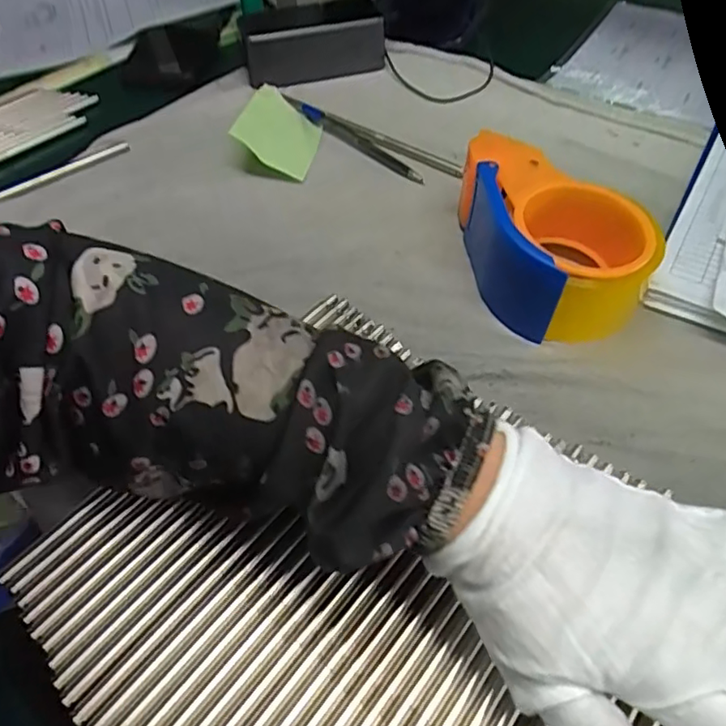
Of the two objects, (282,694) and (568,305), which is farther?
(568,305)

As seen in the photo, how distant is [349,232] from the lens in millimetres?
411

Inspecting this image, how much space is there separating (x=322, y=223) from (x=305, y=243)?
0.025 meters

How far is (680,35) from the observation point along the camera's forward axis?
0.608 meters

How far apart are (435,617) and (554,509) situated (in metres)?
0.079

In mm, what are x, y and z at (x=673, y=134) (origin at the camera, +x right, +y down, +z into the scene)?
(254, -187, 485)

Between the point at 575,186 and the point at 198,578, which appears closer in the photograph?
the point at 198,578

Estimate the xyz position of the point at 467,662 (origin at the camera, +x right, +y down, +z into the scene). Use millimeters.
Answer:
(42, 120, 238)

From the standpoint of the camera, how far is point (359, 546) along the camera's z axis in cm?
19.5

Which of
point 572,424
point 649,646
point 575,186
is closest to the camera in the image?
point 649,646

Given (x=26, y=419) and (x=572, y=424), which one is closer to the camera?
(x=26, y=419)

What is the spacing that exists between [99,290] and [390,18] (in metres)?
0.519

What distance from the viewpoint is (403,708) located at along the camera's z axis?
9.05 inches

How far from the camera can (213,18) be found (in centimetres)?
65.2

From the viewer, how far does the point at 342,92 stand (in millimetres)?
587

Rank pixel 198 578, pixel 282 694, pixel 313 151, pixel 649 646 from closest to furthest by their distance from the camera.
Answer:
1. pixel 649 646
2. pixel 282 694
3. pixel 198 578
4. pixel 313 151

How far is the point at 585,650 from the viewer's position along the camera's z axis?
190 mm

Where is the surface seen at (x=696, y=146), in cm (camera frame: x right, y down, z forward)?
(26.7, -17.3, 47.5)

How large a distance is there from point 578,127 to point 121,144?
0.382 m

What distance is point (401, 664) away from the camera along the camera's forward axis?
0.788 feet

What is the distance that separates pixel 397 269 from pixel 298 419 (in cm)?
22.5

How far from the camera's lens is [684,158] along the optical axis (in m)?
0.464

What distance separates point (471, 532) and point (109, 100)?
57.8 cm
